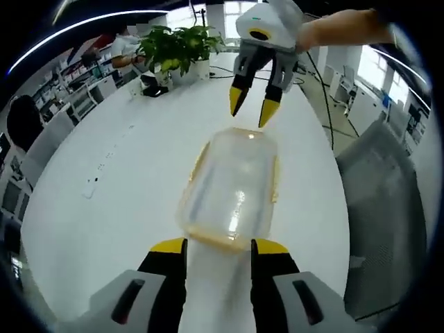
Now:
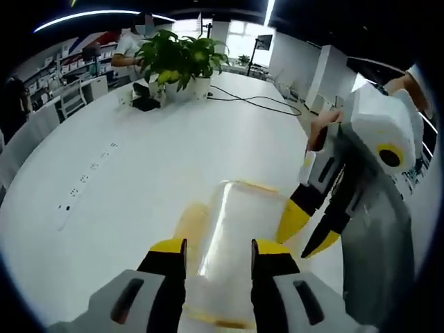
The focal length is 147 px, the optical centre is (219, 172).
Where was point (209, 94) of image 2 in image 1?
[211, 74]
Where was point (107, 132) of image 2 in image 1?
[124, 119]
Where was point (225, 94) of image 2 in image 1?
[227, 72]
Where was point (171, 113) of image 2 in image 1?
[178, 94]
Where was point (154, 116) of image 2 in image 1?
[164, 100]
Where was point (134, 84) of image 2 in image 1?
[142, 76]
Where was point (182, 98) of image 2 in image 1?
[188, 81]
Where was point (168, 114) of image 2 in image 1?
[176, 95]
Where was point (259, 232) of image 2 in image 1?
[256, 176]
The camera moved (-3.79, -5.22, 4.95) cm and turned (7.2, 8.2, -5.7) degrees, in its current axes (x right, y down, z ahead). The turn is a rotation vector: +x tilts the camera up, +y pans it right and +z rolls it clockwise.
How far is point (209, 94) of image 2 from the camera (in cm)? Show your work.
Same point in image 1: (211, 74)
Lens distortion: too large to triangulate
Estimated depth ≈ 64.0 cm
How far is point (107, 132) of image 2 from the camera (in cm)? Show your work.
Same point in image 1: (124, 119)
Lens distortion: too large to triangulate
Estimated depth ≈ 35.5 cm
